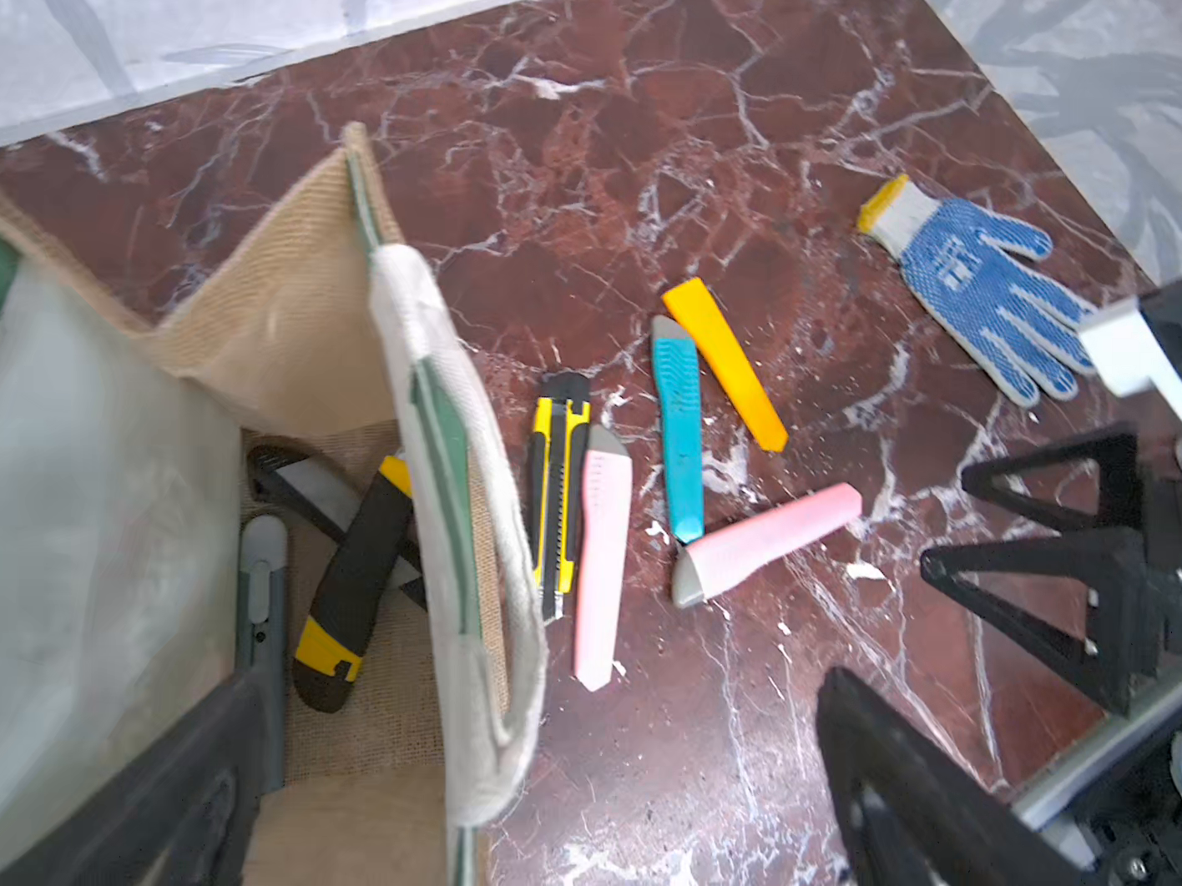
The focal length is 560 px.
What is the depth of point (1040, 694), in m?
0.387
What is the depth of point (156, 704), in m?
0.254
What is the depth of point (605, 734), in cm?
35.2
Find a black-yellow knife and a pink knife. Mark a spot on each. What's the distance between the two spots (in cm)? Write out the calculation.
Black-yellow knife: pixel (354, 571), depth: about 33.3 cm
Pink knife: pixel (765, 543), depth: about 38.8 cm
Offset across the image: about 26.5 cm
Depth offset = 38.8 - 33.3 = 5.5 cm
Total distance = sqrt(offset across the image^2 + depth offset^2) = sqrt(26.5^2 + 5.5^2) = 27.1 cm
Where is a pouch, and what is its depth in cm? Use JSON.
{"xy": [37, 448], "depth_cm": 20.2}
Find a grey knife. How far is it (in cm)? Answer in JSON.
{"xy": [263, 605], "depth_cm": 34.0}
